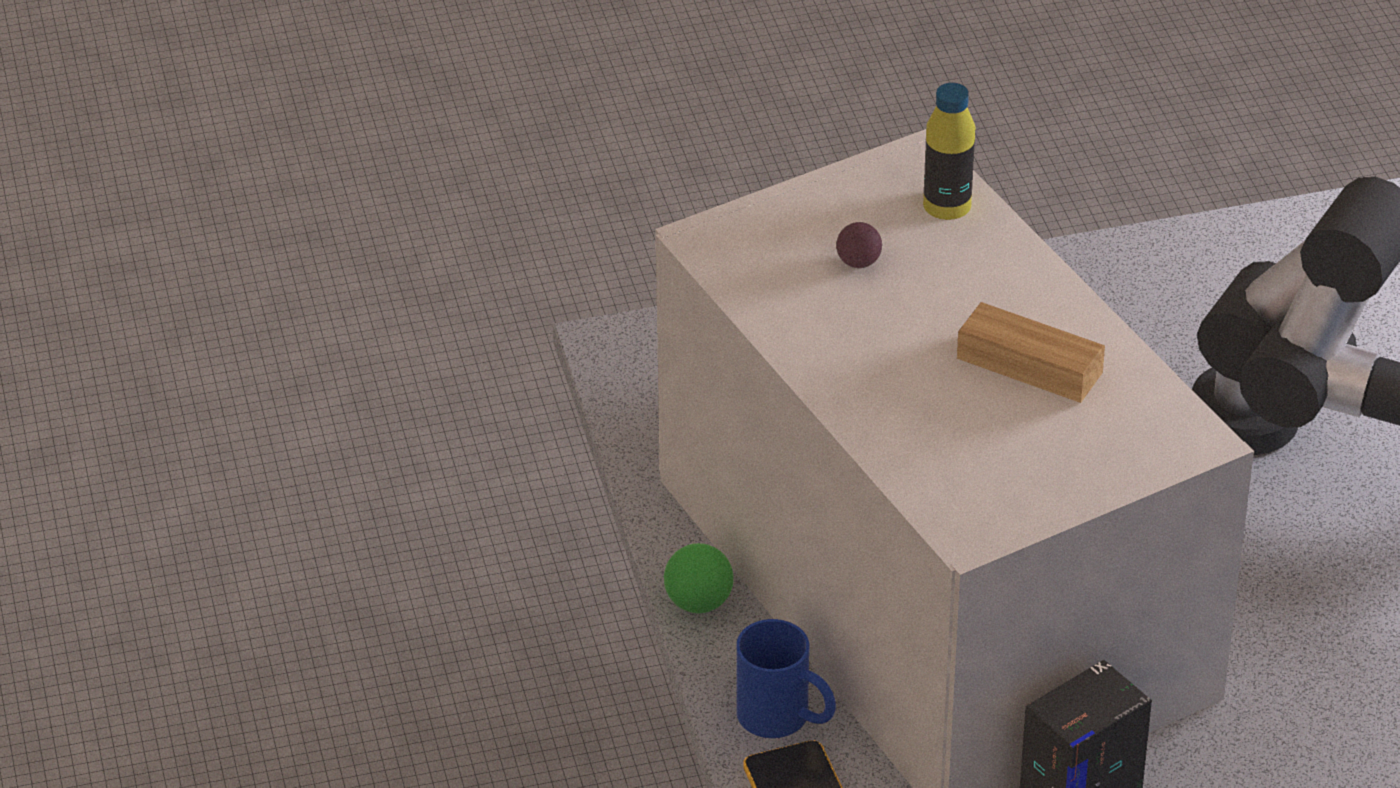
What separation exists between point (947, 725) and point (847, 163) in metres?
0.589

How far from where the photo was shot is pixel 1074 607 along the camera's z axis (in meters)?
3.445

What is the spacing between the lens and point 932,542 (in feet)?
11.027

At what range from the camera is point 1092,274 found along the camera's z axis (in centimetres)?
410.9

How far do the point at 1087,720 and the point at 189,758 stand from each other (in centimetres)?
154.4

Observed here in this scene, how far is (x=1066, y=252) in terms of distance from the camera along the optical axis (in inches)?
162.81

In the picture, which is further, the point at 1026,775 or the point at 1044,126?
the point at 1044,126

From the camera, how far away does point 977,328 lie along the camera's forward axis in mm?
3513

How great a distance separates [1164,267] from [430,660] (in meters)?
1.137

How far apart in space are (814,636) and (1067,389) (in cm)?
36.4

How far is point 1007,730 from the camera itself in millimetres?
3506

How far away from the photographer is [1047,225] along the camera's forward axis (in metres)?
5.366

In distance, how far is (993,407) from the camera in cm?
348.8

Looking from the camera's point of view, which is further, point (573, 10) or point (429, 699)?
point (573, 10)

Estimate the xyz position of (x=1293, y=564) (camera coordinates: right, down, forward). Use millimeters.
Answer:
(574, 165, 3788)

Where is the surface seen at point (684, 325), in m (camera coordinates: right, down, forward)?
(-0.015, -0.064, 3.682)

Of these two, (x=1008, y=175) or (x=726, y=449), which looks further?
(x=1008, y=175)

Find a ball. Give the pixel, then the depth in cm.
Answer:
[698, 578], 369.8 cm
